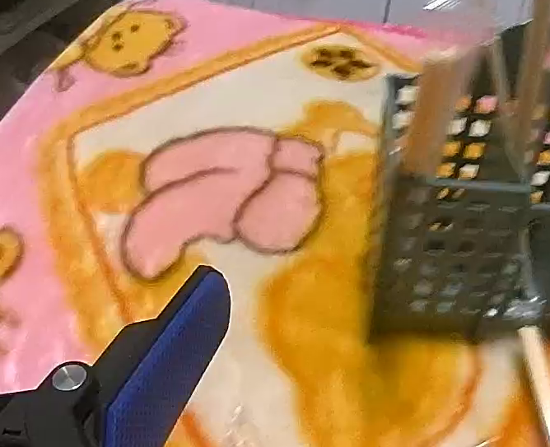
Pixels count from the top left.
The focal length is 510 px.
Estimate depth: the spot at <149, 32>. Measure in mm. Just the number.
573

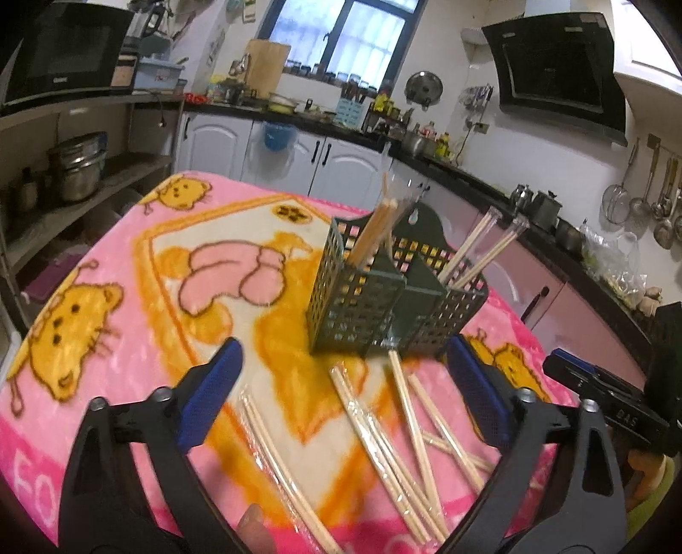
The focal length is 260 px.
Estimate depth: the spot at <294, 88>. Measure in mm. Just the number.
1548

